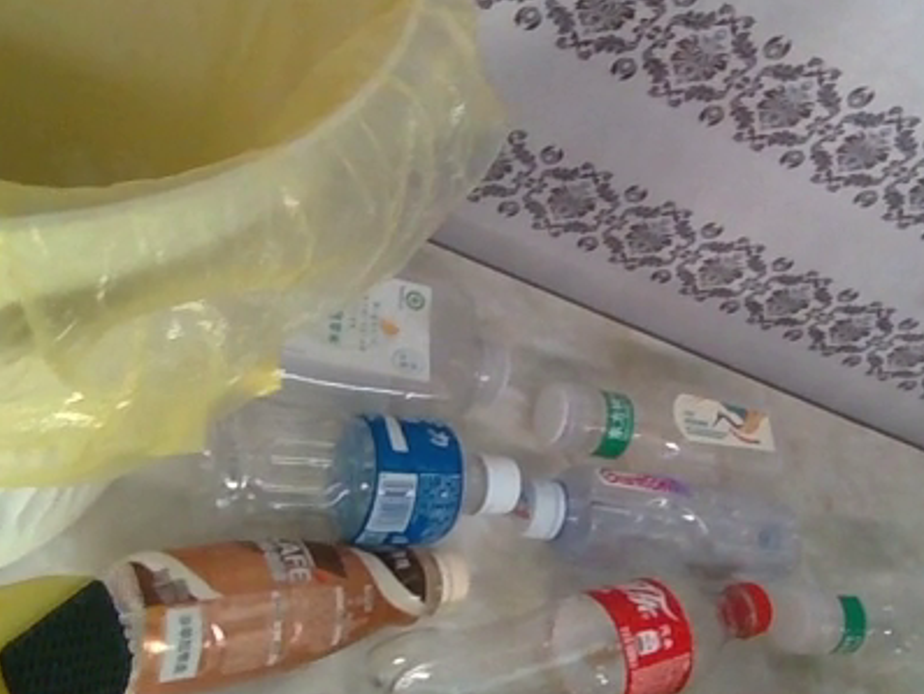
Measuring in pixels up from the bottom edge of the photo, is the brown bottle @ (265, 613) at a lesser height than the blue-labelled bottle @ (381, 479)?
Yes
Rotate this image 180 degrees: would the blue-labelled bottle @ (381, 479) then appear lower than the brown bottle @ (265, 613)?
Yes
Which half of the photo could be discarded by mistake without losing the brown bottle @ (265, 613), left or right?
Right
Which half of the picture would contain the brown bottle @ (265, 613), left or right, after a flip that keeps the left and right edges where they are?
Left
A lid slides in horizontally and hides the blue-labelled bottle @ (381, 479) only after hiding the red-labelled bottle @ (602, 648). From which side of the image does it enter: left or right?
Right
Which way, left or right in the camera's view, would the blue-labelled bottle @ (381, 479) move if kicked on the side turned away from the red-labelled bottle @ (602, 648)?
Right
